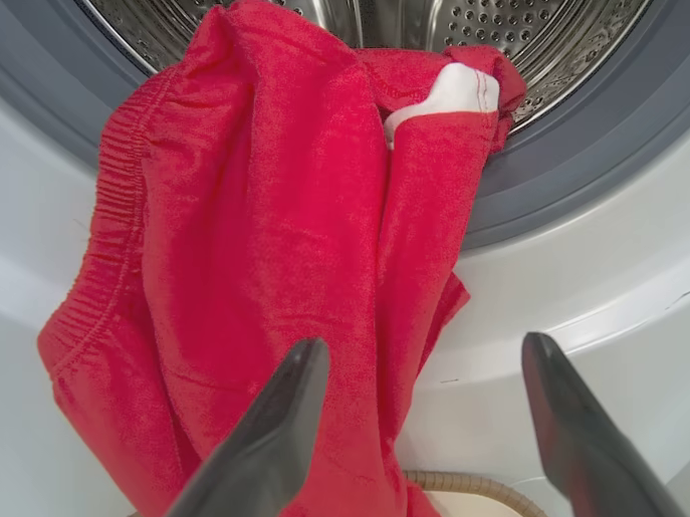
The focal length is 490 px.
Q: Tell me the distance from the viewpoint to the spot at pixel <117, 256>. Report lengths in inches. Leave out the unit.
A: 7.7
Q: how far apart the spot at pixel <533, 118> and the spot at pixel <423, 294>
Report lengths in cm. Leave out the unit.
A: 12.4
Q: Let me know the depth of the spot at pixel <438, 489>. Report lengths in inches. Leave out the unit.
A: 11.9
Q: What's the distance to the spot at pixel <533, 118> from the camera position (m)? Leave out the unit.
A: 0.243
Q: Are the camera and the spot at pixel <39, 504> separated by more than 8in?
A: Yes.
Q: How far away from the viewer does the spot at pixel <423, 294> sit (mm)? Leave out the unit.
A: 182
